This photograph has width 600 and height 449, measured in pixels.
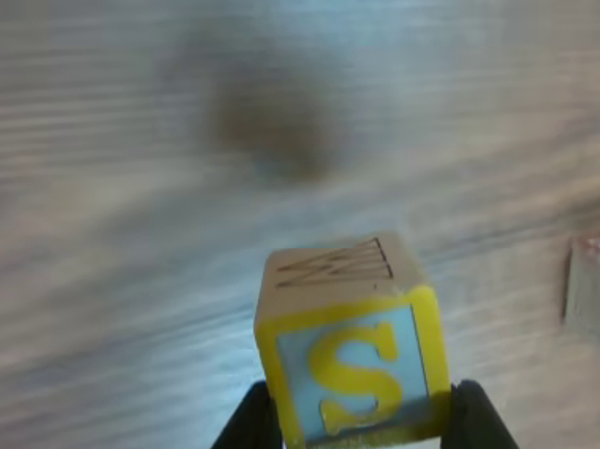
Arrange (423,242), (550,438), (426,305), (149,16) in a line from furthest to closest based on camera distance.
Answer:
(550,438)
(423,242)
(149,16)
(426,305)

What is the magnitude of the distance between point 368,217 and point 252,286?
0.136 ft

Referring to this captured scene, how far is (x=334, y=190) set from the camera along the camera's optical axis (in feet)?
0.502

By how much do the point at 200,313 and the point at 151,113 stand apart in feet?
0.200

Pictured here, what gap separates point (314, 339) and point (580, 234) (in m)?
0.121

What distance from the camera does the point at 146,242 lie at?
0.508 feet

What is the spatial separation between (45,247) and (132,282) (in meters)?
0.025

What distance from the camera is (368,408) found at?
0.274ft

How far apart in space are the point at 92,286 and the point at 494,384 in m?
0.136

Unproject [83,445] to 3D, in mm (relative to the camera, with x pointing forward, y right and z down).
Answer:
(172, -69, 71)

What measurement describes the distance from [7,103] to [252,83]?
6.4cm

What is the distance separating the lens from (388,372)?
8.2cm

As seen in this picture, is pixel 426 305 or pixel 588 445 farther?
pixel 588 445

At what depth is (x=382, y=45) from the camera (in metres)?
0.142

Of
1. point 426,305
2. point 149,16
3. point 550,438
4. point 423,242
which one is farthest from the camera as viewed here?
point 550,438

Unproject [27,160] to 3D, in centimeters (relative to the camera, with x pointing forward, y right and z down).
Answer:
(14.7, -7.3, -1.7)

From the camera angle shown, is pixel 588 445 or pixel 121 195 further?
pixel 588 445

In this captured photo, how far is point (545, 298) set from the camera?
0.547ft

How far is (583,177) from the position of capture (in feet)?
0.510

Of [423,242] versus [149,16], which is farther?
[423,242]

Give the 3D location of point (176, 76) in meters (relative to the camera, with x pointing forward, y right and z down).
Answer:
(0.142, -0.032, -0.040)

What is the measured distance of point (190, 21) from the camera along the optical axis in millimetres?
139

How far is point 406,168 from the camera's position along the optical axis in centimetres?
15.2
